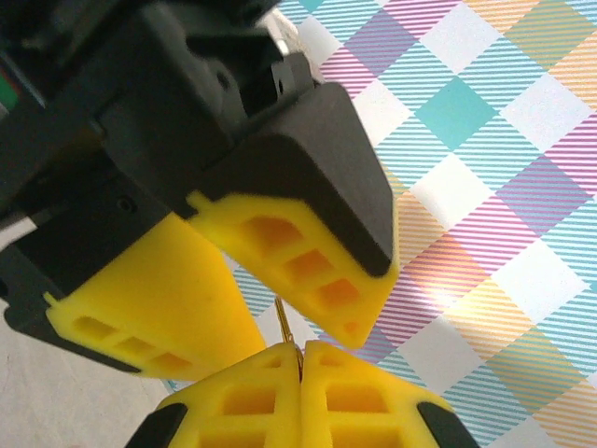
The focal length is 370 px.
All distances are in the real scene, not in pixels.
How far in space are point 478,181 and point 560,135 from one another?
0.126 metres

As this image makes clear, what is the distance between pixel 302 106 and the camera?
70mm

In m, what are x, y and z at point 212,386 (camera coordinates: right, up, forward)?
(-0.016, -0.031, 0.070)

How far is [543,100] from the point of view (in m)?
0.536

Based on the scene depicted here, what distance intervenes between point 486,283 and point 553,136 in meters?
0.234

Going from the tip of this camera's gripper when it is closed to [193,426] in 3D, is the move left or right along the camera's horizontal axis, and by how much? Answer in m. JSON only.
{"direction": "left", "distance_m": 0.018}

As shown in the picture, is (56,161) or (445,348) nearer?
(56,161)

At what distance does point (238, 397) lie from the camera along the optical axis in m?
0.072

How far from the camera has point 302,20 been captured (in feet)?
2.132

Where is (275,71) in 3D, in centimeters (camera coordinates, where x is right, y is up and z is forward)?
(-0.4, 3.3, 7.8)

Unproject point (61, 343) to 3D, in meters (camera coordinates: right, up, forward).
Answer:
(-0.060, -0.030, 0.093)

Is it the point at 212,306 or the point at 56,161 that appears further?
the point at 212,306

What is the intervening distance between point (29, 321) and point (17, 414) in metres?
0.446

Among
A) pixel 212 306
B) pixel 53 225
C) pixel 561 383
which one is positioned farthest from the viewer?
pixel 561 383

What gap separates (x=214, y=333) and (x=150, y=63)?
8.4 centimetres

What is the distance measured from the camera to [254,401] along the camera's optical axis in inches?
2.85

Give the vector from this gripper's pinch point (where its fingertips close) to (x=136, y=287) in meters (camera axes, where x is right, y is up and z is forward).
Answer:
(-0.043, 0.019, 0.004)

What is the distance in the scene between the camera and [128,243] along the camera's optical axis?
10.0cm

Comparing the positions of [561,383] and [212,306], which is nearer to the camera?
[212,306]

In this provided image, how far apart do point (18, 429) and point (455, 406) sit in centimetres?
55.8

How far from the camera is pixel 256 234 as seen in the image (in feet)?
0.211

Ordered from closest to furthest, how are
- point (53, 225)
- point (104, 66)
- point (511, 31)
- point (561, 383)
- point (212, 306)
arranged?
point (104, 66)
point (53, 225)
point (212, 306)
point (561, 383)
point (511, 31)

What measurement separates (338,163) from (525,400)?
605 mm

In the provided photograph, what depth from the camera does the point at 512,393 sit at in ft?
1.691

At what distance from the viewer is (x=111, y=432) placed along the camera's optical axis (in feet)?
1.577

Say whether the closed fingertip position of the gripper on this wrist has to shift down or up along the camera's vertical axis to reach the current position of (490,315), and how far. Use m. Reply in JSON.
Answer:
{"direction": "down", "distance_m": 0.097}

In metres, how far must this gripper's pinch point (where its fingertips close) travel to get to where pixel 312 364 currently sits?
0.015
